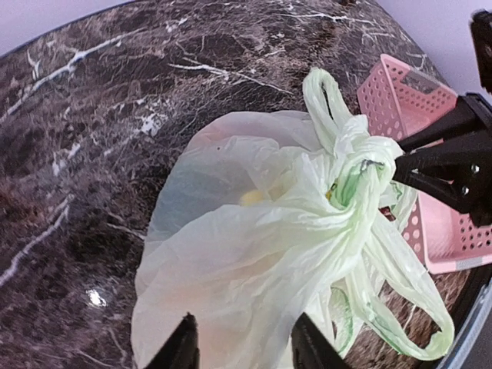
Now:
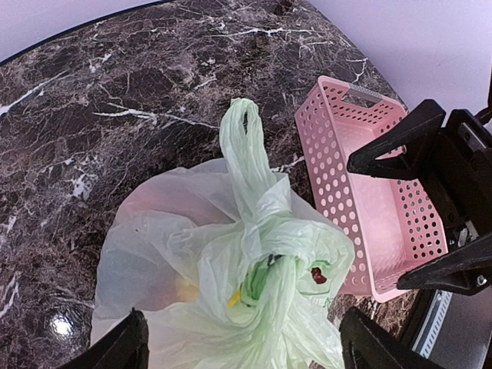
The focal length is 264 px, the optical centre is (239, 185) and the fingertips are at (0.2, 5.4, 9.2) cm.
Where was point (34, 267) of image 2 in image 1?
[89, 192]
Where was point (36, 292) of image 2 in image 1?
[86, 216]
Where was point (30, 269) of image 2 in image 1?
[84, 193]
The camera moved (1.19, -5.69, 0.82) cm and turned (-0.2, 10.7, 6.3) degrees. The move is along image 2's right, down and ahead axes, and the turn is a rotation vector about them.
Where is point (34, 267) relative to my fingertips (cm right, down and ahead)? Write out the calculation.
Same point in image 1: (89, 192)
Lens distortion: too large to triangulate
Depth by eye ≈ 20.0 cm
Right of the camera ≈ -20.6 cm
Down from the camera ≈ 8.3 cm
From the fingertips = (right, down, depth) − fingertips = (-20.6, 8.3, 20.0) − (0.2, 5.4, 9.2) = (-20.8, 2.9, 10.8) cm
Between the fingers? no
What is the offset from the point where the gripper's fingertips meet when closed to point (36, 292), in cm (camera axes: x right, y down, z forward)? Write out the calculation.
Same point in image 1: (86, 216)
Lens distortion: too large to triangulate
Depth by eye ≈ 19.3 cm
Right of the camera ≈ -20.2 cm
Down from the camera ≈ 10.6 cm
From the fingertips = (right, down, depth) − fingertips = (-20.2, 10.6, 19.3) − (0.2, 5.4, 9.2) = (-20.4, 5.2, 10.1) cm
Between the fingers? no
